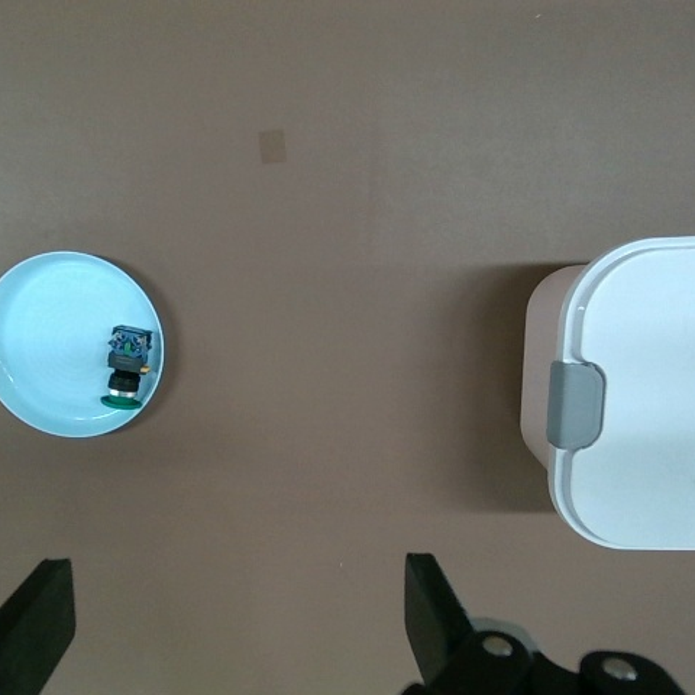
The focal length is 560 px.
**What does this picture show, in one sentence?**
It shows a robot gripper's view of a brownish surface with a small figure in a light blue dish on one side and a white-lidded container on the other.

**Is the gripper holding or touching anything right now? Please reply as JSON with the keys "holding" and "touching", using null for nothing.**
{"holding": null, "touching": null}

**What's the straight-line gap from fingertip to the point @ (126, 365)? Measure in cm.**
roughly 39.8 cm

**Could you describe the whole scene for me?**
A plain brownish surface is seen from above, with a light blue round dish on the left holding a small toy-like figure with a blue patterned top and a green base. On the right is a container with a white lid and a grey latch, partly cut off by the edge of the photo. Dark gripper parts reach in from the bottom.

